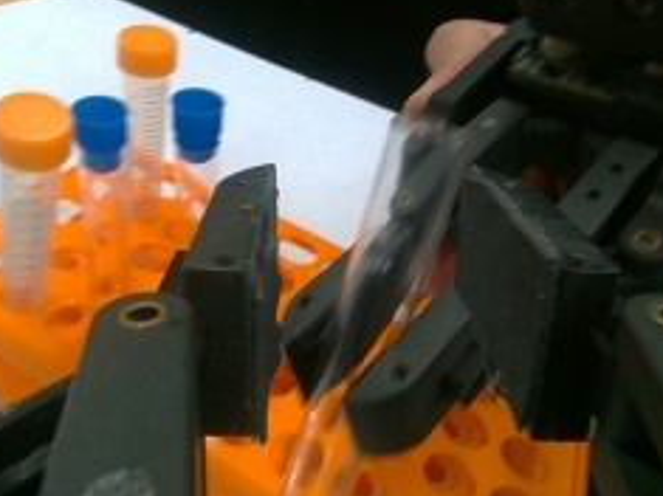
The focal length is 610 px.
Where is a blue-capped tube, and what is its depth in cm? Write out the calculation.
Position in the image: (102, 116)
Opposite edges: (83, 197), (128, 194)
Span in the image = √((128 − 83)² + (197 − 194)²) = 45 px
Real span ≈ 1.4 cm
Distance from the camera = focal length × real span / span in the image = 610 × 1.4 / 45 = 19.0 cm
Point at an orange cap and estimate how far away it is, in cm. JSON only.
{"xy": [32, 116], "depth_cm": 15.9}
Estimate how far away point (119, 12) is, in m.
0.553
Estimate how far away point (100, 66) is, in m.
0.465
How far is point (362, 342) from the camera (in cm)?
12.3
